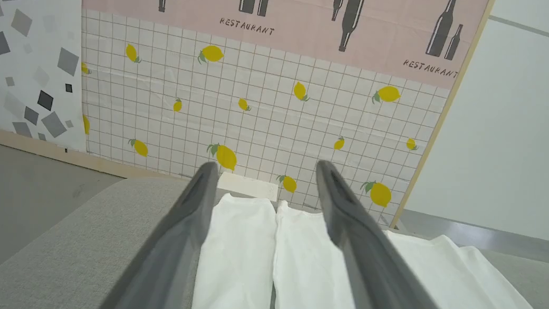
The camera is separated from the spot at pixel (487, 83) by 101.5 centimetres.
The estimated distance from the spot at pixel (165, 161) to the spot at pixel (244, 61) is 49.5 centimetres.
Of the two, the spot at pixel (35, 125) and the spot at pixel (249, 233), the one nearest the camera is the spot at pixel (249, 233).
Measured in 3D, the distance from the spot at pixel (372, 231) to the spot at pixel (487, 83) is 123.8 centimetres.
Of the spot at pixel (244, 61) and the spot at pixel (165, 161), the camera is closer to the spot at pixel (244, 61).
